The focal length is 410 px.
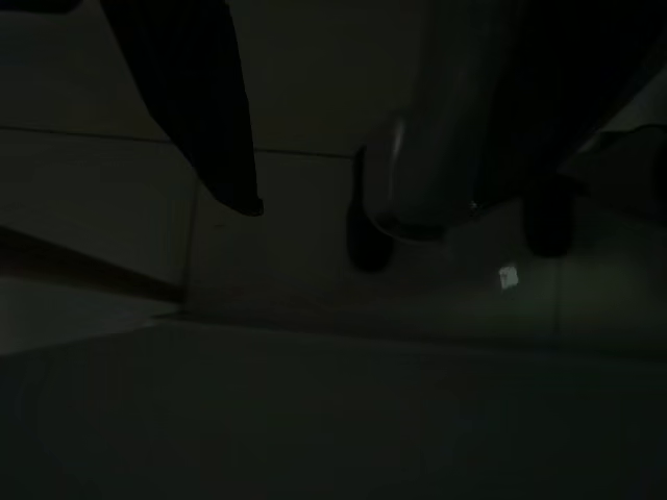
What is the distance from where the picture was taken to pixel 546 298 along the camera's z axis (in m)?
0.61

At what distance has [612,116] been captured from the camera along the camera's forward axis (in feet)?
0.23

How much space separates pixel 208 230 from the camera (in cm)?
61.9

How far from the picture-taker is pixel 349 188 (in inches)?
24.06

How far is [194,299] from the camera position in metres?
0.61

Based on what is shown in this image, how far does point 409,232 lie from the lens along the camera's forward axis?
0.999ft

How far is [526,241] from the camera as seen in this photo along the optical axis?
24.04 inches

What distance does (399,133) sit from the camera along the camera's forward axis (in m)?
0.27
